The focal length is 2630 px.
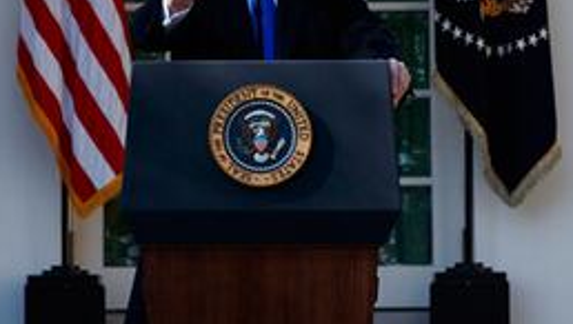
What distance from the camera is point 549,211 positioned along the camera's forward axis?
13.6 m

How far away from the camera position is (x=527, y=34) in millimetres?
13390

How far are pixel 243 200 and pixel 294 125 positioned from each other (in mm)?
226

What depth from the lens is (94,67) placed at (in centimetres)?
1332

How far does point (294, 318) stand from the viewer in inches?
259

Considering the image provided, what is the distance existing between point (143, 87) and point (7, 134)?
712 centimetres

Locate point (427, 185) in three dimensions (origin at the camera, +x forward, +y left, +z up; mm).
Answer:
(13746, -737, -122)

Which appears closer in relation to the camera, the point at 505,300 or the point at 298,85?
the point at 298,85

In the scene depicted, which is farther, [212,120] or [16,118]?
[16,118]

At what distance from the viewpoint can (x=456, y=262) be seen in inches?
538

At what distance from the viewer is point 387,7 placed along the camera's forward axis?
45.3 feet

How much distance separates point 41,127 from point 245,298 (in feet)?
22.6

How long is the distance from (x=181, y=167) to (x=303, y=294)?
0.44m

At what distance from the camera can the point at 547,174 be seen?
13.5 metres

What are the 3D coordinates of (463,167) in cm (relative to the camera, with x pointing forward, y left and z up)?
(1369, -92, -3)

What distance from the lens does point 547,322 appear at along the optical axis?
13593 mm

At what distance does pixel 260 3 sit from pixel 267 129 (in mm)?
884

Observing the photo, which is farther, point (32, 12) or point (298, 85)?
point (32, 12)

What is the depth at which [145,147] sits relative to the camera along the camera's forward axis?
21.4 feet

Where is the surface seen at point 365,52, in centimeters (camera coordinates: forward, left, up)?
(735, -22, 31)

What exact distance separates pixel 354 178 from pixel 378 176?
0.06 m
